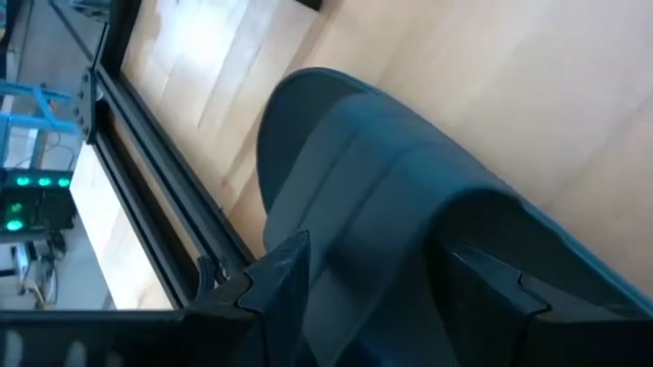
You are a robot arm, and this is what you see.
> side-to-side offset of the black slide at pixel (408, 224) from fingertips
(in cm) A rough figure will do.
To line the gripper up with the black slide at pixel (408, 224), it needs to move 1 centimetre to the right.
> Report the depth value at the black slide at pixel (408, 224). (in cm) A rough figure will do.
The range from the camera to the black slide at pixel (408, 224) is 9 centimetres.
